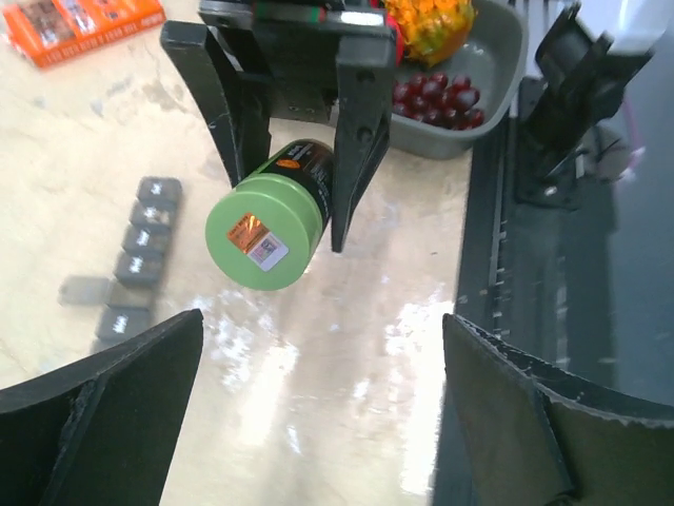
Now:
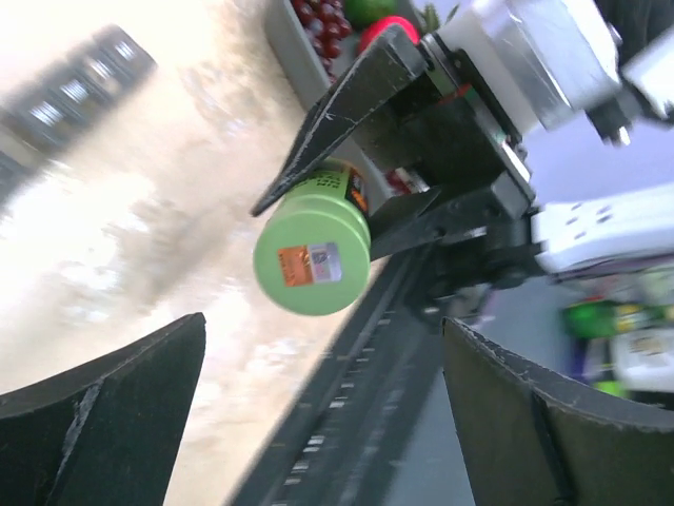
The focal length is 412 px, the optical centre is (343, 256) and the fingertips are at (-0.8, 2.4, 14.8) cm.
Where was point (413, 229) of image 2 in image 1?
[347, 149]
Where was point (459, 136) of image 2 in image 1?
[295, 47]
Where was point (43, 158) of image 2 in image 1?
[153, 293]
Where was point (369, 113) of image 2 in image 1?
[226, 96]
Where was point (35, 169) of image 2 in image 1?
[153, 304]
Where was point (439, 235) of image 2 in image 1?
[372, 134]
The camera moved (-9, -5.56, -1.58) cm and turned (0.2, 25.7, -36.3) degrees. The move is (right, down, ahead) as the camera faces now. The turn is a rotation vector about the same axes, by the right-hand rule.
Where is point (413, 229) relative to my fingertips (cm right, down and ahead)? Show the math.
Match in image 1: (347, 149)
Lens distortion: small
Without the rotation = (347, 149) rotated by (-0.2, -25.7, 36.3) degrees = (234, 109)
Parallax in x = 234 - 413 = -179 px
Pixels from centre = 234 - 343 = -109 px
Depth = (focal length · move right - pixels from centre · move ahead) / parallax = (412 · (-9) - (-109) · (-1.58)) / (-179) = (-3708 - 172.22) / (-179) = -3880.22 / (-179) = 21.7 cm
Right of the camera = (x - centre x) · depth / focal length = (413 - 343) · 21.7 / 412 = 3.7 cm
Down from the camera = (y - centre y) · depth / focal length = (229 - 256) · 21.7 / 412 = -1.4 cm
Offset = (right, down, depth) - fingertips = (3.7, -1.4, 21.7) - (-0.8, 2.4, 14.8) = (4.5, -3.8, 6.9) cm
Between the fingers? no
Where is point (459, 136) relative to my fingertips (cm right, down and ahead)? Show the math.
Match in image 1: (295, 47)
Lens distortion: small
Without the rotation = (295, 47) rotated by (-0.2, -25.7, 36.3) degrees = (254, -15)
Parallax in x = 254 - 459 = -205 px
Pixels from centre = 254 - 343 = -89 px
Depth = (focal length · move right - pixels from centre · move ahead) / parallax = (412 · (-9) - (-89) · (-1.58)) / (-205) = (-3708 - 140.62) / (-205) = -3848.62 / (-205) = 18.8 cm
Right of the camera = (x - centre x) · depth / focal length = (459 - 343) · 18.8 / 412 = 5.3 cm
Down from the camera = (y - centre y) · depth / focal length = (136 - 256) · 18.8 / 412 = -5.5 cm
Offset = (right, down, depth) - fingertips = (5.3, -5.5, 18.8) - (-0.8, 2.4, 14.8) = (6.1, -7.9, 4.0) cm
Between the fingers? no
